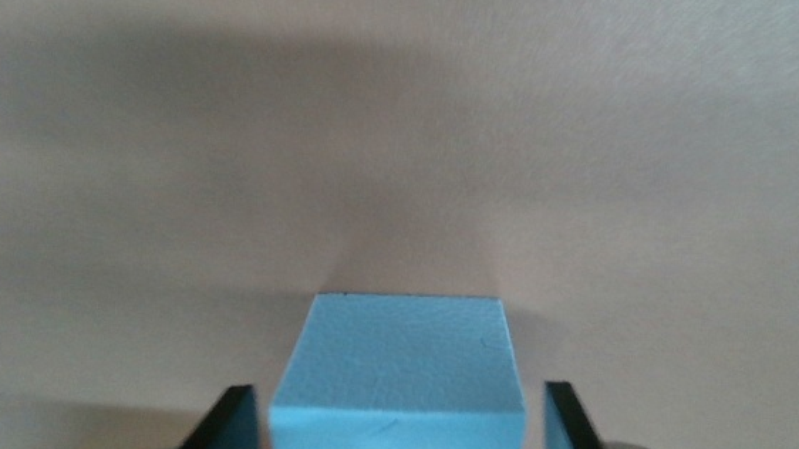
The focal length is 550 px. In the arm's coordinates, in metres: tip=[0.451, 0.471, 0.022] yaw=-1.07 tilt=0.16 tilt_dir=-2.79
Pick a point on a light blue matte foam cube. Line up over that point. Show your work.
Light blue matte foam cube: pixel (397, 412)
Going straight down, the gripper lands at: (400, 398)
Offset right in the picture ≈ 0.003 m
Offset up in the picture ≈ 0.022 m (measured parallel to the ground, though from here the point appears below the landing spot)
Picture right, in the arm's axes = (cos(yaw), sin(yaw)) = (cos(-1.07), sin(-1.07)) = (0.480, -0.877)
Picture up, in the arm's axes = (-sin(yaw), cos(yaw)) = (0.877, 0.480)
Move = offset right · picture right + offset up · picture up = 0.003 · (0.480, -0.877) + 0.022 · (0.877, 0.480) = (0.021, 0.008) m
Target = tip + move = (0.451, 0.471) + (0.021, 0.008) = (0.472, 0.479) m
Distance to move = √(0.021² + 0.008²) = 0.022 m
Lined up already (within 0.02 m)? 0.022 ≥ 0.02, so no
